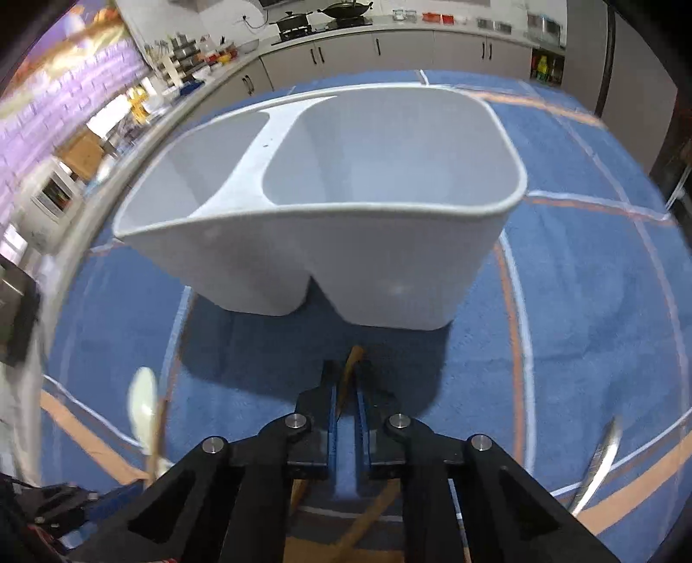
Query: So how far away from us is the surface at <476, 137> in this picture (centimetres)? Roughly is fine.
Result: 7cm.
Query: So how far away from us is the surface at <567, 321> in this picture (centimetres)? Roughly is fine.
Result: 11cm.
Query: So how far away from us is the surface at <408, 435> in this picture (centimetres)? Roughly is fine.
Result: 7cm.
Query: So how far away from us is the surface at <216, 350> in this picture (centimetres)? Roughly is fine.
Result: 15cm.
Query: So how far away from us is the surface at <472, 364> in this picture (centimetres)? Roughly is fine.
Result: 12cm.
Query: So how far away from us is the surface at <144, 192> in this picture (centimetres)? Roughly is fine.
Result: 10cm.
